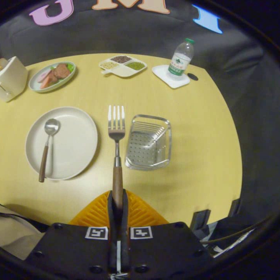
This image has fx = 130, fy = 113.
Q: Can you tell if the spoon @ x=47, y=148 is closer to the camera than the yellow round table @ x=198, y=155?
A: Yes.
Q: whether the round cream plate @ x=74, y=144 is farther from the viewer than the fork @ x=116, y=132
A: Yes.
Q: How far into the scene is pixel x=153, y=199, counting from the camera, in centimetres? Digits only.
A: 27.0
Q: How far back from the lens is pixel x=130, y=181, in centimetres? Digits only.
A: 27.9
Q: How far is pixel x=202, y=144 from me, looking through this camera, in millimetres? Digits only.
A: 342
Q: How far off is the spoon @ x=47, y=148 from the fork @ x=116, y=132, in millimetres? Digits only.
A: 216
